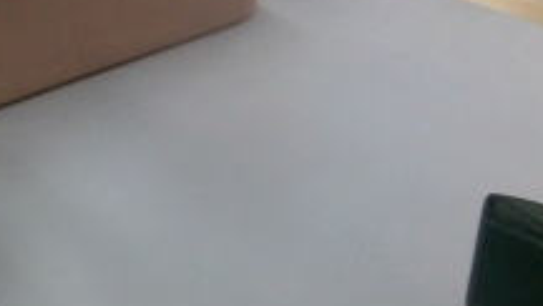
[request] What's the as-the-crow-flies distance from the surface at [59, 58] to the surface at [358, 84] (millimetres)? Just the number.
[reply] 168
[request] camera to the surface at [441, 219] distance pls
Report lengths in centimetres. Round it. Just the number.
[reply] 24
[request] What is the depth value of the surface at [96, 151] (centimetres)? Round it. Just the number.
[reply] 26
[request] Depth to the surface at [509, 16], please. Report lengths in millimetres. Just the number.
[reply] 405
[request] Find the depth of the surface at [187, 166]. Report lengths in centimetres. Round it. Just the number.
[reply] 26
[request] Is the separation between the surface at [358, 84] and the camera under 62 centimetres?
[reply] Yes.
